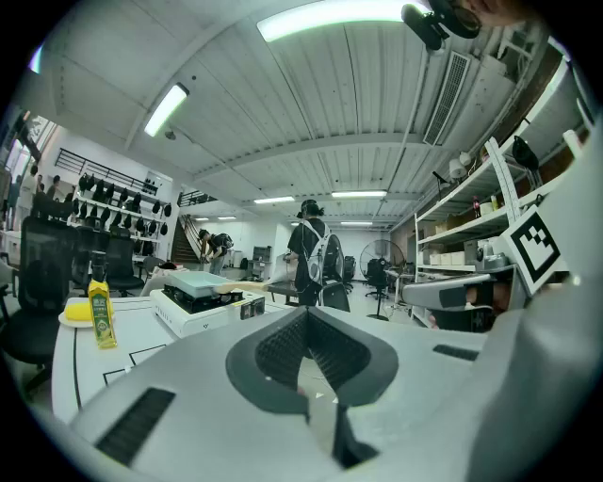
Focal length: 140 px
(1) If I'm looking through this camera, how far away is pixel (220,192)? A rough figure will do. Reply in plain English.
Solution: Pixel (220,192) lies at roughly 392 centimeters from the camera.
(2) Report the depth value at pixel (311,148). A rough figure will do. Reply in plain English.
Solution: The distance between the camera and pixel (311,148) comes out to 198 centimeters.
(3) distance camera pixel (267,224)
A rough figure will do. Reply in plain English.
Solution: In this image, the depth of pixel (267,224) is roughly 498 centimeters.
